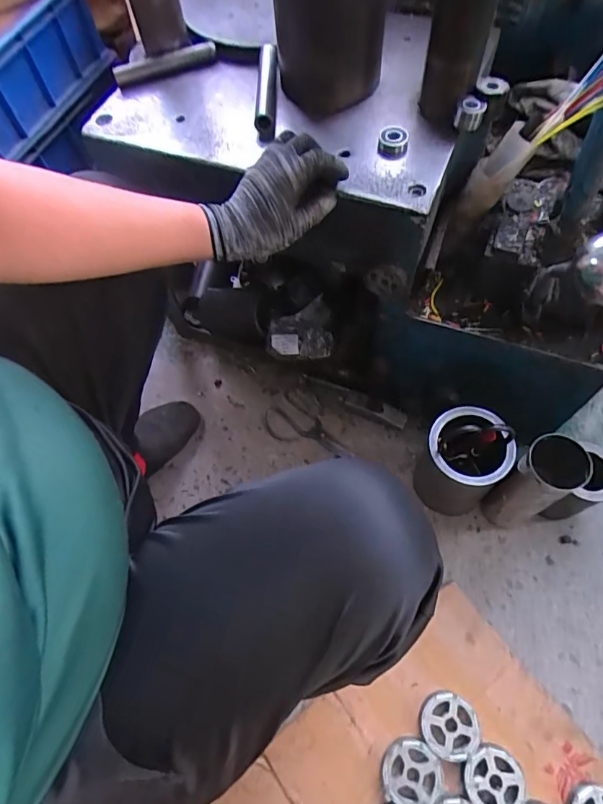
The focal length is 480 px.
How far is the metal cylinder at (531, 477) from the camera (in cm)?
70.9
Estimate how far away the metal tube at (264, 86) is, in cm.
60.8
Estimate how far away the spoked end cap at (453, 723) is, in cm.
66.4
